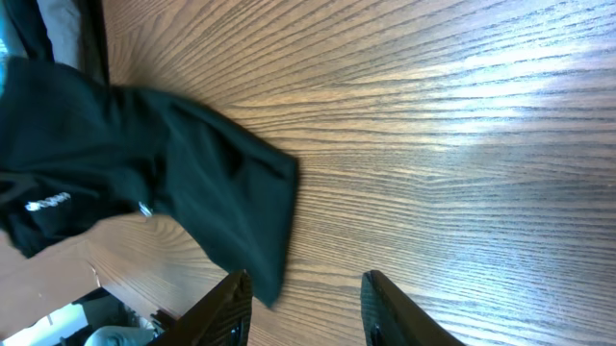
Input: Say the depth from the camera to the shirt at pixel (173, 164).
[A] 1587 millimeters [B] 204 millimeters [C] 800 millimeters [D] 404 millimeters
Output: D
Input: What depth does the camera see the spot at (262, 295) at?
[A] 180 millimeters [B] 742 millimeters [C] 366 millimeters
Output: C
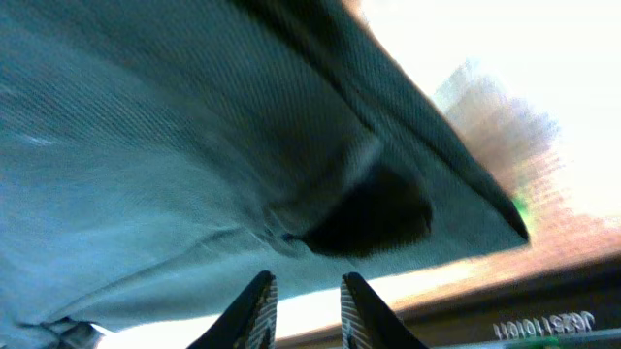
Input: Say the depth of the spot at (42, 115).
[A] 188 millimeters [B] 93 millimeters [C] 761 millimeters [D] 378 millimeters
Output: B
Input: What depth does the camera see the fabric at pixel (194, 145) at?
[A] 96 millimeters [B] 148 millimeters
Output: A
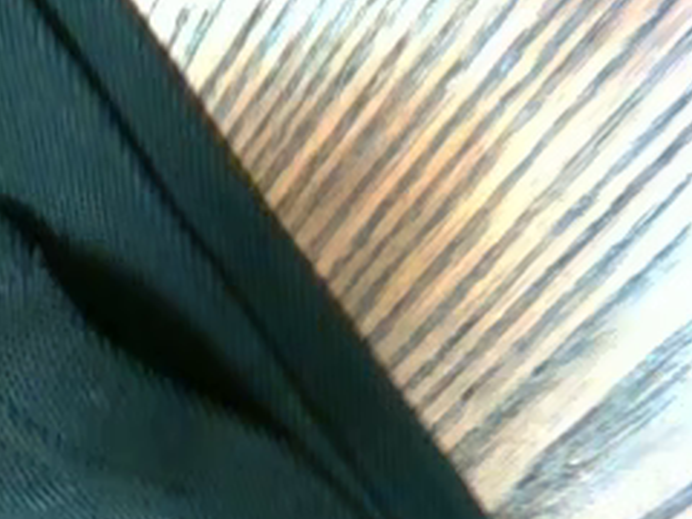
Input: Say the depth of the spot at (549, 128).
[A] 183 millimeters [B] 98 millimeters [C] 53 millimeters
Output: B
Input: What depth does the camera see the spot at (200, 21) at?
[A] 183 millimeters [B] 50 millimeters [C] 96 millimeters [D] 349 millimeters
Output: C
